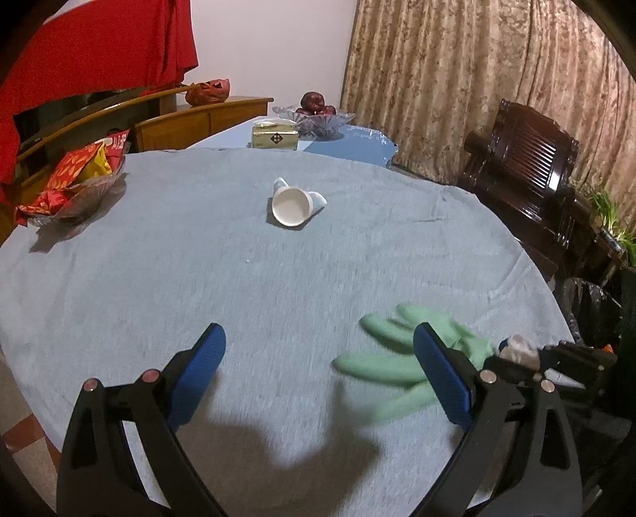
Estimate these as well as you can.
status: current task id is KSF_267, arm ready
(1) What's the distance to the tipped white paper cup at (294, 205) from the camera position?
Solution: 0.305 metres
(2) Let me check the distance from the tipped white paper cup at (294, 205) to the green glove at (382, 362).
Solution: 0.212 metres
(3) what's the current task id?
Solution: the current task id is KSF_267.
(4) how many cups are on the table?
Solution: just one
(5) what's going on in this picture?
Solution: a robot gripper with two dark jaws reaches over a table with a pale grey-blue cloth, where there's a white cup, a light green glove and a bowl of colourful packets, with a wooden chair and patterned curtains behind.
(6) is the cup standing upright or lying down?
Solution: it's lying on its side.
